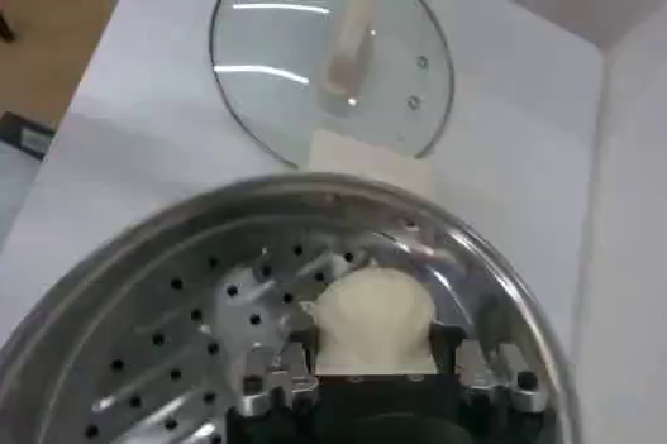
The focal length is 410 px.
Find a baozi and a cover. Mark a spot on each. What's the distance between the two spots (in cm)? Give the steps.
Baozi: pixel (375, 316), depth ≈ 18.7 cm
Cover: pixel (329, 77), depth ≈ 43.2 cm
Offset in the image plane ≈ 20.7 cm
Depth offset = 43.2 - 18.7 = 24.5 cm
Distance = √(offset in the image plane² + depth offset²) = √(20.7² + 24.5²) = 32.1 cm
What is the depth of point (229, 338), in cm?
25.2
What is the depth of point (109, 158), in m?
0.394
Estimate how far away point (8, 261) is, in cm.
35.6
